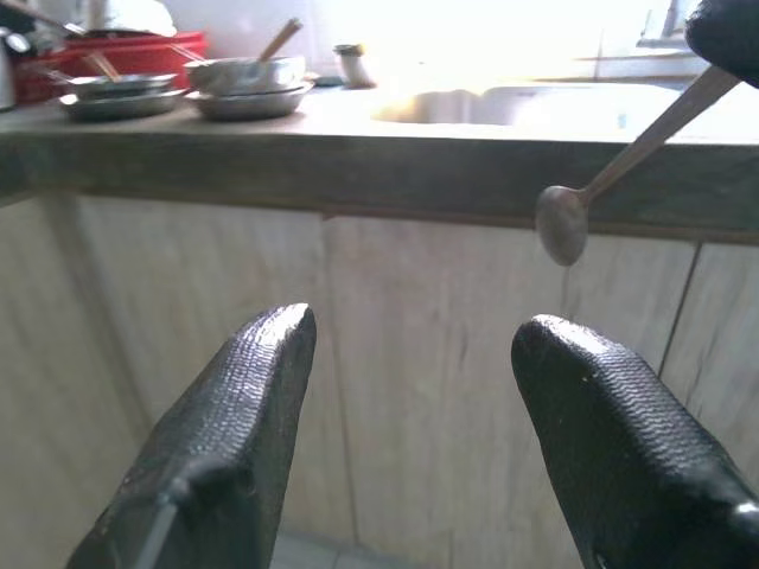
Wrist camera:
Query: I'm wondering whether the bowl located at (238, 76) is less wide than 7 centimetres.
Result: Yes.
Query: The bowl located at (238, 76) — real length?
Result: Around 13.8 centimetres.
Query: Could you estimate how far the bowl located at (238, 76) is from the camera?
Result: Around 56.9 centimetres.
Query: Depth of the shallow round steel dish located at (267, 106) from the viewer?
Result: Around 59.2 centimetres.
